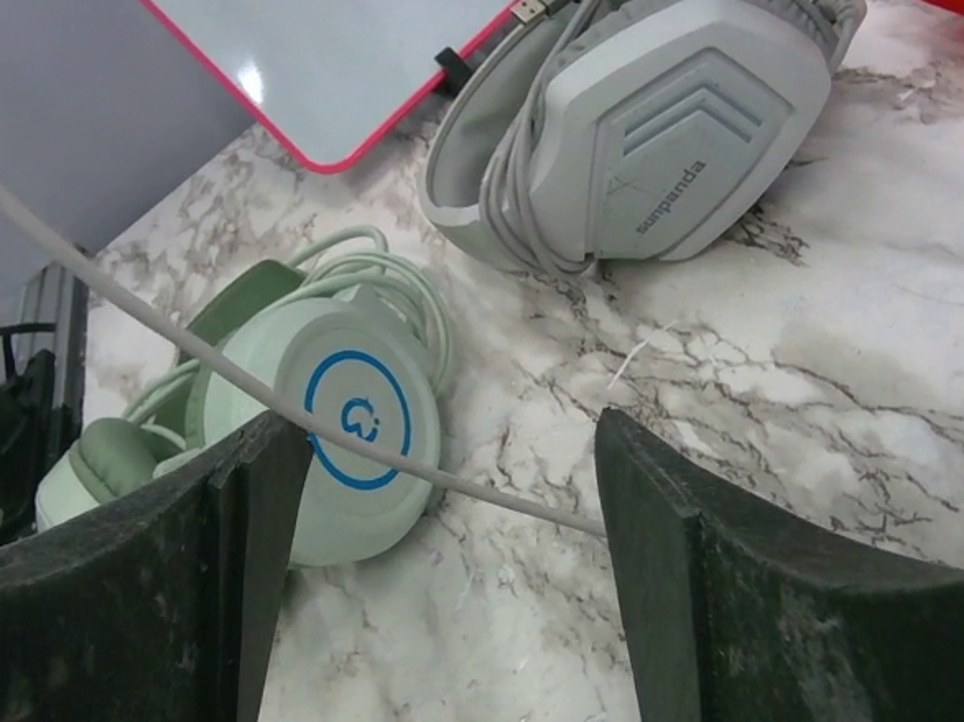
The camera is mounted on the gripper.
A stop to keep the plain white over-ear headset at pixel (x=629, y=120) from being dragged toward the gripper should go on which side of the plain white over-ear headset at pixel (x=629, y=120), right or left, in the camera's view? left
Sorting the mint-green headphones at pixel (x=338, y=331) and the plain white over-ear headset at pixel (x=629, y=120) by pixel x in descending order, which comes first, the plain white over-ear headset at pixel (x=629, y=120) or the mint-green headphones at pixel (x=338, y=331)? the plain white over-ear headset
